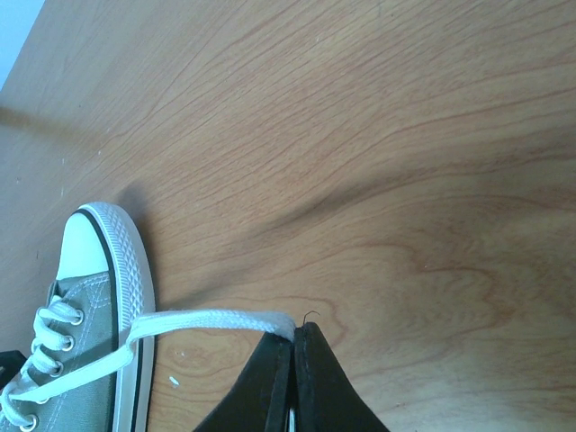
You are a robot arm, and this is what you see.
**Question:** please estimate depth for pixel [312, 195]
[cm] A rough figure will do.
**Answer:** ~17 cm

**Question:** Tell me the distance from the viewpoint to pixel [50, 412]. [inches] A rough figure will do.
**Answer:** ~8 in

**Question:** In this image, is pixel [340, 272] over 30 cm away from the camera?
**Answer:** nope

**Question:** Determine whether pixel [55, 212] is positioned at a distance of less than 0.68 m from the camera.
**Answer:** yep

